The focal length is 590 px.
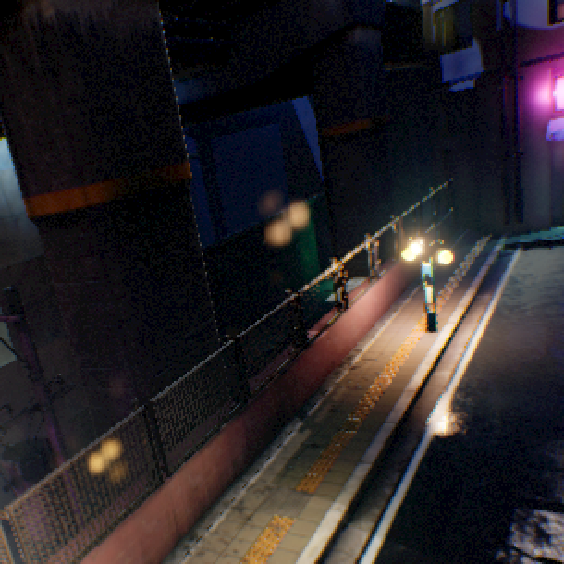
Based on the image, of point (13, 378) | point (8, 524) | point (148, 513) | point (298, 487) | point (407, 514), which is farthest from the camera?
point (13, 378)

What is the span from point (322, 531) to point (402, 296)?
442 inches

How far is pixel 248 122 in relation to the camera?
6494 centimetres

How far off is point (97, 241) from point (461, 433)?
703cm

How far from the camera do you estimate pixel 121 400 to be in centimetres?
1011

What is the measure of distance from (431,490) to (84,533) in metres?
5.20

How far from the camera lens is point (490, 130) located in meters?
23.9

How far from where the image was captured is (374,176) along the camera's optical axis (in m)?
22.1

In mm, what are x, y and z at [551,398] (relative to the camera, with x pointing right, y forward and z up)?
(4785, 11544, -2211)

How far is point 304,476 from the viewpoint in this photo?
31.1 ft

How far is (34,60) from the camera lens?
28.5 feet

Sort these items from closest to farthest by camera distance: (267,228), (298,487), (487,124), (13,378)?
1. (298,487)
2. (13,378)
3. (487,124)
4. (267,228)

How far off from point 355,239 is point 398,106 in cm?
3300

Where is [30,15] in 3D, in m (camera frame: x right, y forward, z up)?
(-3.65, 8.54, 3.78)

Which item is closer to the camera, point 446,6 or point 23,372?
point 23,372

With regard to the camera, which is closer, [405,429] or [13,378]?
[405,429]

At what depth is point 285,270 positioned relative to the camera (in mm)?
42610

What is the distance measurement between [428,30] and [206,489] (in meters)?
22.6

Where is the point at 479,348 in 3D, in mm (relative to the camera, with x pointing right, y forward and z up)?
(4370, 14348, -1627)

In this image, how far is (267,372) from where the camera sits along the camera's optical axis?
1143 cm

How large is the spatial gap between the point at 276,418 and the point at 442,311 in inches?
288

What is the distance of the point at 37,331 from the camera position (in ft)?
63.9
